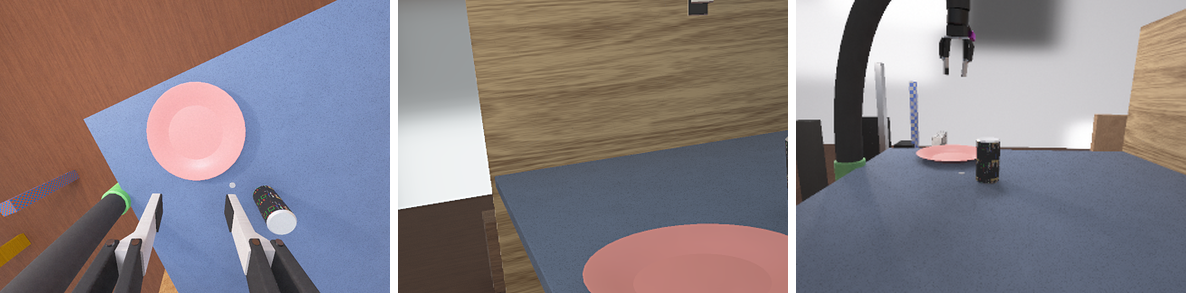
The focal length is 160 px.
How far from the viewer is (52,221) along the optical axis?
1719 millimetres

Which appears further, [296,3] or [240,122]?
[296,3]

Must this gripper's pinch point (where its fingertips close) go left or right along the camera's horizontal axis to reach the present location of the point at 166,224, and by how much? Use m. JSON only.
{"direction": "left", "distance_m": 0.096}

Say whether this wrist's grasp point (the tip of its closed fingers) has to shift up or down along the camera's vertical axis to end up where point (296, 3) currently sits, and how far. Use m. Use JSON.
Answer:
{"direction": "up", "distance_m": 1.063}

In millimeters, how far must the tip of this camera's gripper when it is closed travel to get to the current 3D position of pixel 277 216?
288

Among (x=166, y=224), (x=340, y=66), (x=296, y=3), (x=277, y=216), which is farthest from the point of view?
(x=296, y=3)

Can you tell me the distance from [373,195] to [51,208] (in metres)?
2.465

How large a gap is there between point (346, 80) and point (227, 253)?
1.983 ft

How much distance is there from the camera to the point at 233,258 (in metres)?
0.534

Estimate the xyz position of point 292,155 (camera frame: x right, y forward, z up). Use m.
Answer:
(0.271, 0.436, -0.023)

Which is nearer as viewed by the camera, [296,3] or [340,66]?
[340,66]

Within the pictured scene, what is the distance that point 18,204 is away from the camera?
1064 mm

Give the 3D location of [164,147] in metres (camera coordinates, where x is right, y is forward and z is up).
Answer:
(-0.088, 0.447, -0.003)

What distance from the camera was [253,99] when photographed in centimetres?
40.9

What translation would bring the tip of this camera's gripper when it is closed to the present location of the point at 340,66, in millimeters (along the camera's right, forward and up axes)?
(353, 225, 249)

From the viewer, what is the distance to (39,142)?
4.947 ft

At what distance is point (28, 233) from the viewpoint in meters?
1.789

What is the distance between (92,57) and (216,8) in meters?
1.049

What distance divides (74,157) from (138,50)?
117.0 centimetres

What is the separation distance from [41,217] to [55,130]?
40.78 inches

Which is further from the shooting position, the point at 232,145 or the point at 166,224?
the point at 166,224

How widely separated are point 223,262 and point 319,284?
332 mm

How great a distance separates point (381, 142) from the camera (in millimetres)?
411

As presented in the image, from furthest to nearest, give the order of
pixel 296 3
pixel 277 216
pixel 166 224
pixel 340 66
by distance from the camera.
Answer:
pixel 296 3 → pixel 166 224 → pixel 340 66 → pixel 277 216

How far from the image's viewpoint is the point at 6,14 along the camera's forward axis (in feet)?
4.137

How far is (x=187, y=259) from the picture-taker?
1.804 feet

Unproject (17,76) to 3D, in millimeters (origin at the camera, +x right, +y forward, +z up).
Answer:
(-1561, 1371, 618)
